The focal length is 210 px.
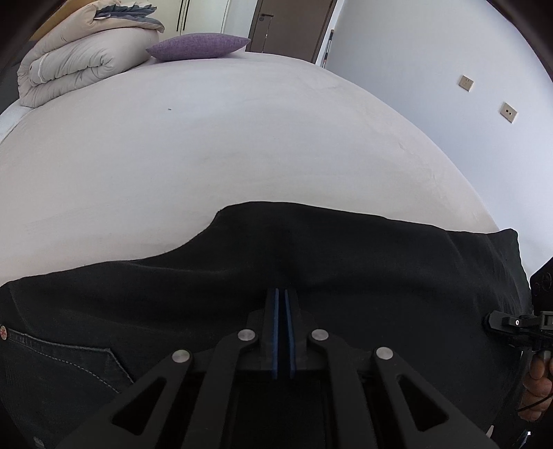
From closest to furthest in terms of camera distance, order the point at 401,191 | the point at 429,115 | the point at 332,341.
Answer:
the point at 332,341, the point at 401,191, the point at 429,115

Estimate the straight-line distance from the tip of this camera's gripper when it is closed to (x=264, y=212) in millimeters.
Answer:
54

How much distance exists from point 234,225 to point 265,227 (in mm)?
20

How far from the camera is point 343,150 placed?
23.3cm

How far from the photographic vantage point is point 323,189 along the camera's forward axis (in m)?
0.179

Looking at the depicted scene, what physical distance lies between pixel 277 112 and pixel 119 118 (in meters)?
0.233

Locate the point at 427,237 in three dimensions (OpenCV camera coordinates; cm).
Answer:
(15.3, -0.2, 17.9)

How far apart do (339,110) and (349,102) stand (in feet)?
0.389

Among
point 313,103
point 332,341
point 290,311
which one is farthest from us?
point 313,103

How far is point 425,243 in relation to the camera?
17.4 cm

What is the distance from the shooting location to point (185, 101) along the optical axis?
250mm

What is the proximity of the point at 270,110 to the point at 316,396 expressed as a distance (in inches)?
12.64

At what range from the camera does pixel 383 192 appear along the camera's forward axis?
0.656 feet

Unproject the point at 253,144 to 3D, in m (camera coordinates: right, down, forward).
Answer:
(-0.024, -0.097, 0.201)

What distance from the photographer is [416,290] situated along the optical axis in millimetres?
145

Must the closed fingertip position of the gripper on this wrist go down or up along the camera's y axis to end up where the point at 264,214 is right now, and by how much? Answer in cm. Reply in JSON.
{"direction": "up", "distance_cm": 5.1}

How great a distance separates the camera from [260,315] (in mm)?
97

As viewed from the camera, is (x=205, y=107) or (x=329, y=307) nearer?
(x=329, y=307)

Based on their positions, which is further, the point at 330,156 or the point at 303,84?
the point at 303,84

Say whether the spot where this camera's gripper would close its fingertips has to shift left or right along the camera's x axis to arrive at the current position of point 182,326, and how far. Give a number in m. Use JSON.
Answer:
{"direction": "left", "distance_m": 0.051}

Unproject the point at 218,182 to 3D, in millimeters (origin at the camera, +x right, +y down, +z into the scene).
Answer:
(-46, -45, 160)

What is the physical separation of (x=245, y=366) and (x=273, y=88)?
439mm

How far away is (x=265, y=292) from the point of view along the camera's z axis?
117 millimetres

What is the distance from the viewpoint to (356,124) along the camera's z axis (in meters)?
0.311

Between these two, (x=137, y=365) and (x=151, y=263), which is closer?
(x=137, y=365)

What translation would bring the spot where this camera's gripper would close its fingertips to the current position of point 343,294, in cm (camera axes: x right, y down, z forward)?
(4.4, 0.1, 0.3)

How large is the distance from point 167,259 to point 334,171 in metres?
0.167
